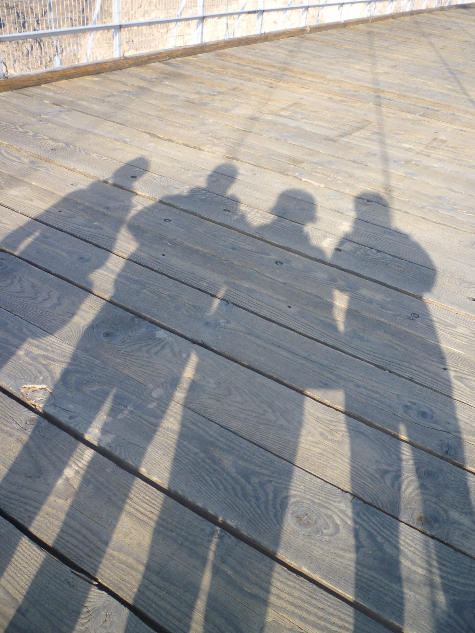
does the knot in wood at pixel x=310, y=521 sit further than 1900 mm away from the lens no
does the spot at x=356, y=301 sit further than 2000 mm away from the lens no
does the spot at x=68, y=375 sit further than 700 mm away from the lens yes
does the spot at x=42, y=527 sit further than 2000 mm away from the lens no
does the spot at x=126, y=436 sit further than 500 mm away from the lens yes
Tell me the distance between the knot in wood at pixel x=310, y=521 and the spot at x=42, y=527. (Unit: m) 0.382 m
